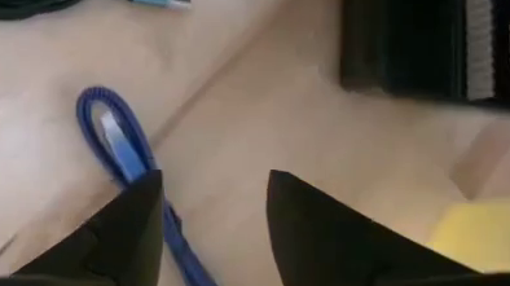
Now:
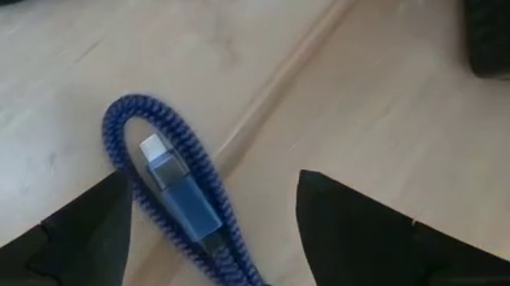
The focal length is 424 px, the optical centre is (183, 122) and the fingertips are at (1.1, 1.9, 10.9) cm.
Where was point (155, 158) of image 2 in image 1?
[109, 128]
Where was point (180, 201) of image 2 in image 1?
[125, 160]
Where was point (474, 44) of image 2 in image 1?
[343, 69]
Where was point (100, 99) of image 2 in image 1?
[75, 86]
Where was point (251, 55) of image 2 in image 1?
[182, 64]
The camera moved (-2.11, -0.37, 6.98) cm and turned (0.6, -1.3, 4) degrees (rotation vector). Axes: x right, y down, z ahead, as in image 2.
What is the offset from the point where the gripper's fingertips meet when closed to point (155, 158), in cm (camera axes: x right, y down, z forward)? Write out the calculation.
Match in image 1: (109, 128)
Lens distortion: small
Without the rotation = (109, 128) rotated by (-0.6, 1.3, -4) degrees = (120, 137)
Shift in x = 120 - 155 = -35 px
Pixels from centre = 120 - 183 = -63 px
Depth = (focal length * move right - pixels from centre * move ahead) / shift = (424 * (-2.11) - (-63) * 6.98) / (-35) = (-894.64 - (-439.74)) / (-35) = -454.9 / (-35) = 13.0 cm
Right of the camera = (x - centre x) * depth / focal length = (155 - 183) * 13.0 / 424 = -0.9 cm
Down from the camera = (y - centre y) * depth / focal length = (158 - 122) * 13.0 / 424 = 1.1 cm
Offset = (right, down, depth) - fingertips = (-0.9, 1.1, 13.0) - (1.1, 1.9, 10.9) = (-2.0, -0.8, 2.1) cm
Would the fingertips close on that exact spot? no
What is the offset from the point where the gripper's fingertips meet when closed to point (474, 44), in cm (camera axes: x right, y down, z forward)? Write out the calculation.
Match in image 1: (343, 69)
Lens distortion: small
Without the rotation = (343, 69) rotated by (-0.6, 1.3, -4) degrees = (350, 62)
Shift in x = 350 - 474 = -124 px
Pixels from centre = 350 - 183 = 167 px
Depth = (focal length * move right - pixels from centre * move ahead) / shift = (424 * (-2.11) - 167 * 6.98) / (-124) = (-894.64 - 1165.66) / (-124) = -2060.3 / (-124) = 16.6 cm
Right of the camera = (x - centre x) * depth / focal length = (474 - 183) * 16.6 / 424 = 11.4 cm
Down from the camera = (y - centre y) * depth / focal length = (44 - 122) * 16.6 / 424 = -3.1 cm
Offset = (right, down, depth) - fingertips = (11.4, -3.1, 16.6) - (1.1, 1.9, 10.9) = (10.3, -5.0, 5.7) cm
Would the fingertips close on that exact spot? no
